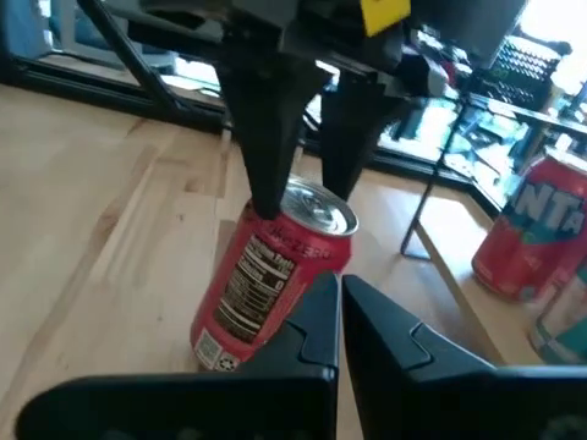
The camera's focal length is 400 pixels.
Prompt: Range to the point at (x=402, y=164)?
(A) 36.3 centimetres
(B) 65.9 centimetres
Response: (B) 65.9 centimetres

Prompt: the depth at the point at (x=171, y=127)?
(A) 25.7 centimetres
(B) 56.5 centimetres
(C) 124.2 centimetres
(D) 11.7 centimetres
Response: (B) 56.5 centimetres

Prompt: In this image, is the point at (x=391, y=219) over 110 centimetres away from the camera?
(A) Yes
(B) No
Response: (B) No

Prompt: Find out if the point at (x=75, y=322) is farther than 10 centimetres from the camera
(A) Yes
(B) No
Response: (A) Yes

Prompt: Can you tell me which is farther away, the point at (x=310, y=406) or the point at (x=559, y=99)?
(A) the point at (x=310, y=406)
(B) the point at (x=559, y=99)
Response: (B) the point at (x=559, y=99)

